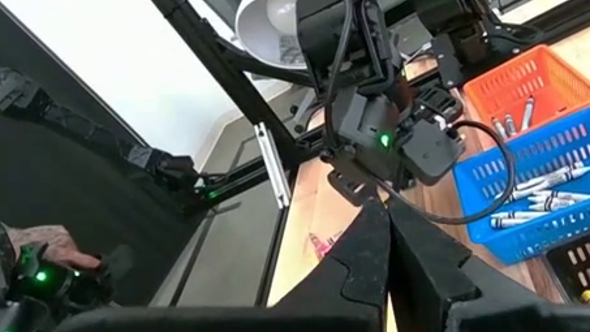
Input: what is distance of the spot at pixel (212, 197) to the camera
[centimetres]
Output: 88.4 centimetres
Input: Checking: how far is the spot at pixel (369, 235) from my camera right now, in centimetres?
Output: 8.1 centimetres
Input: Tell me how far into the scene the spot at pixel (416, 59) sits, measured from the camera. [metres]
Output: 0.809 metres
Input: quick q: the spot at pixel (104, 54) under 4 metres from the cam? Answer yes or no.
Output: yes
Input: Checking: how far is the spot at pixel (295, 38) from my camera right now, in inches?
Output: 20.3 inches
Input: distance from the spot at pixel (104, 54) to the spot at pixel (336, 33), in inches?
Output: 106.1 inches
